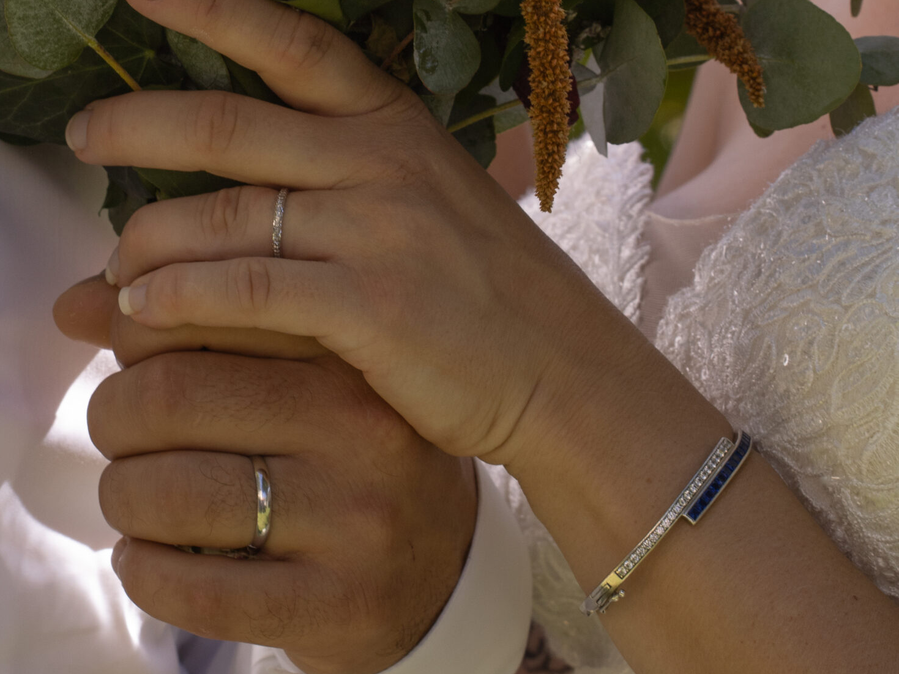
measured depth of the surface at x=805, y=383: 55.9 cm
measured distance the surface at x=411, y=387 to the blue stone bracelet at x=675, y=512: 8.2 cm
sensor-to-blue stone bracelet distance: 51.4 cm
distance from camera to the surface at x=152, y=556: 52.0 cm
